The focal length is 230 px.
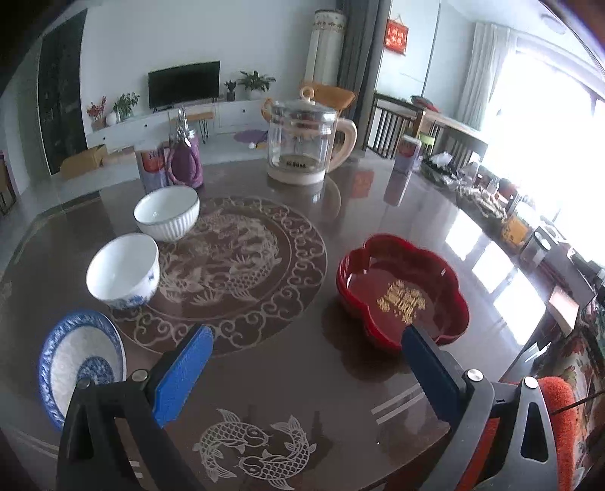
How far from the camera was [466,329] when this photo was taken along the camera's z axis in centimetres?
21.9

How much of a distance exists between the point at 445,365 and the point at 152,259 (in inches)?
12.24

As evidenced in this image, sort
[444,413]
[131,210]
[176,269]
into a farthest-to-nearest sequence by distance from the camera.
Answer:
[131,210] > [176,269] > [444,413]

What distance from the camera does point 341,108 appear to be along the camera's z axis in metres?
1.840

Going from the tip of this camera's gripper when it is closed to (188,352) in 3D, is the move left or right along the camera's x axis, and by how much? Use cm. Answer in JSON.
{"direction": "left", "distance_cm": 4.9}

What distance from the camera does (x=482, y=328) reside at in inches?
11.30

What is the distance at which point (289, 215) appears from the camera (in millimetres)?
424

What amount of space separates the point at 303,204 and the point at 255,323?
275 millimetres

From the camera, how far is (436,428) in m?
0.181

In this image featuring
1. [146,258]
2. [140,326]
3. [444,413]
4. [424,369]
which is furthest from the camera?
[146,258]

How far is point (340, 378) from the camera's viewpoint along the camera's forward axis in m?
0.226

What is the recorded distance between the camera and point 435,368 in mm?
75

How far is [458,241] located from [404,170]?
32.1cm

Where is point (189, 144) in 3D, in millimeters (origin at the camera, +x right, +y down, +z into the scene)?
(-228, -225, 373)

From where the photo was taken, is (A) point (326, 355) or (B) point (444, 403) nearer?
(B) point (444, 403)

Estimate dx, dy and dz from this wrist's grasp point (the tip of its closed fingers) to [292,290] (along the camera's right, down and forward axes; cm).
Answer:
(-1.7, 0.7, 17.4)

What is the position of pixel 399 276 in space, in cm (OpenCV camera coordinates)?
(14.1, 2.6, 33.0)

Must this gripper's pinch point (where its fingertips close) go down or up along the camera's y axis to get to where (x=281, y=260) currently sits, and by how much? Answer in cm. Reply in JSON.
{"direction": "up", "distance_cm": 3.3}

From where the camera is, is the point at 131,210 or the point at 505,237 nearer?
the point at 131,210

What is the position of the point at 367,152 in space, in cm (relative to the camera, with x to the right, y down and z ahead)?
(68.0, -118.8, 232.1)

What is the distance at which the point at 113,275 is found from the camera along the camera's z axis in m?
0.238

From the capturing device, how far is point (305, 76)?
2123 mm

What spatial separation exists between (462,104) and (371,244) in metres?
3.432

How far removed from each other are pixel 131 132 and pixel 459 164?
4.182 metres

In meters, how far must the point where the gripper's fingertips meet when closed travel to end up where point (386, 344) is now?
0.128

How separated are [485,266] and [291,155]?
0.496 metres

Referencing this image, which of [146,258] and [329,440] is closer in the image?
[329,440]
